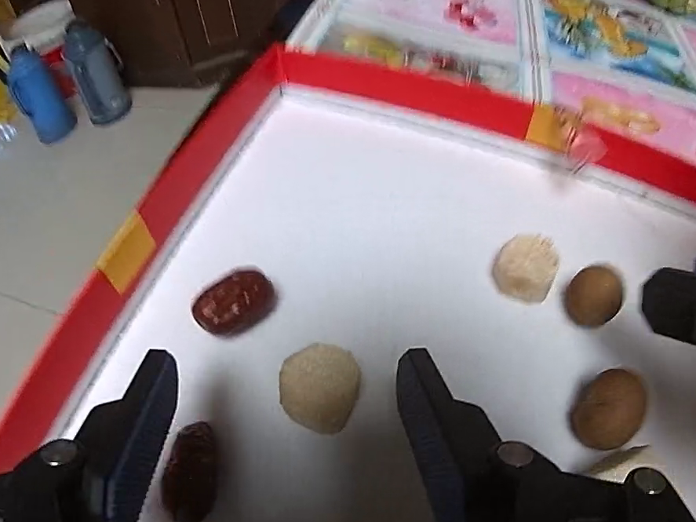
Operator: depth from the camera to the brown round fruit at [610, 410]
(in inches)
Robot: The camera is 4.3 inches from the brown round fruit at [610, 410].
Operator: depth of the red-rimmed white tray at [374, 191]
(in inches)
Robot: The camera is 7.6 inches from the red-rimmed white tray at [374, 191].
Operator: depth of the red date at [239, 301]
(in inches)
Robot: The camera is 6.0 inches from the red date at [239, 301].
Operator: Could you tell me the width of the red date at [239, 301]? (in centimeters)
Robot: Something like 1.8 centimeters.
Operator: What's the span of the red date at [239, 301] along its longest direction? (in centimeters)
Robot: I make the red date at [239, 301] about 2.7 centimeters.
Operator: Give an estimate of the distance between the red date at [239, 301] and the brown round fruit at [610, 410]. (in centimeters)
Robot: That's roughly 12.0 centimeters.
